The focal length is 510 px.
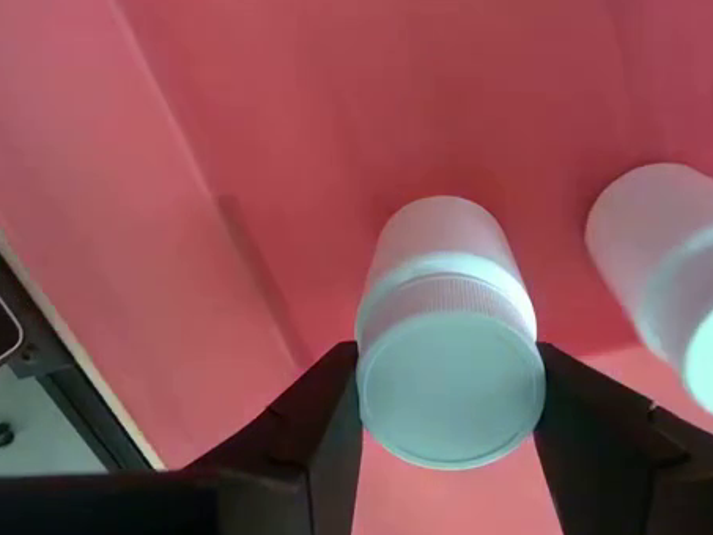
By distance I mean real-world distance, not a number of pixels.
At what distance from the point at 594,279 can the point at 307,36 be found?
0.389 feet

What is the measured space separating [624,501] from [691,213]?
7.9 cm

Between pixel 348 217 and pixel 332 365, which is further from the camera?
pixel 348 217

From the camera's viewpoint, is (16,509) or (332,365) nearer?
(16,509)

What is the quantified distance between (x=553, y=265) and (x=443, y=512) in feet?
0.416

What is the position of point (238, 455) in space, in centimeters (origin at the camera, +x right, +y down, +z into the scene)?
(-1.4, 2.3, 6.4)

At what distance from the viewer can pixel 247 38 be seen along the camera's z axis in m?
0.151

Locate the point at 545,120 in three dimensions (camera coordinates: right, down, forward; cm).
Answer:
(5.6, -4.4, 14.8)

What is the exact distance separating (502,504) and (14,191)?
0.729 ft

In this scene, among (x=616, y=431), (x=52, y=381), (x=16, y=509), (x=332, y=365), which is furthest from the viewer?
(x=52, y=381)

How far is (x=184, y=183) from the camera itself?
0.172 metres

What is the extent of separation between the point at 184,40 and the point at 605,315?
16.1 centimetres

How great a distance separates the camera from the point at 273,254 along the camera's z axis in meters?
0.180

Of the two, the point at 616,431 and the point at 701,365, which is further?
the point at 701,365

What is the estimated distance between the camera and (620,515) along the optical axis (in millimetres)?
64

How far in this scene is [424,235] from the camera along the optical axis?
0.121 meters

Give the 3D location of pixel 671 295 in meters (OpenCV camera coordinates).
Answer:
(0.067, 0.006, 0.102)

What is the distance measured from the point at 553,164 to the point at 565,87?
2.3 centimetres

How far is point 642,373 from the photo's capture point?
179mm

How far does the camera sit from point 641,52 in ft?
0.449

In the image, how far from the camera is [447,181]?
6.31 inches

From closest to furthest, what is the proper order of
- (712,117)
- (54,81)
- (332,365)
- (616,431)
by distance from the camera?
(616,431) < (332,365) < (712,117) < (54,81)

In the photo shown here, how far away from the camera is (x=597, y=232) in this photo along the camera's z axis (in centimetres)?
14.7
